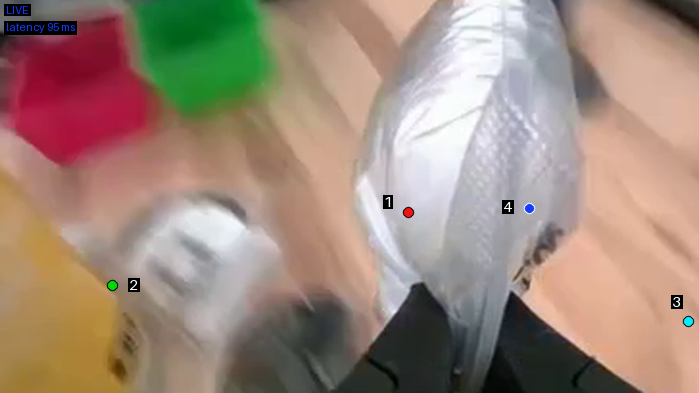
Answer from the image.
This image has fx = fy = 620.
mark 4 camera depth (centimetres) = 9
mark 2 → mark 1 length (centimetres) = 39
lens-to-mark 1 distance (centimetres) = 10
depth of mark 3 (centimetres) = 31
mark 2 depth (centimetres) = 44
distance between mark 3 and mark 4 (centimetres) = 28
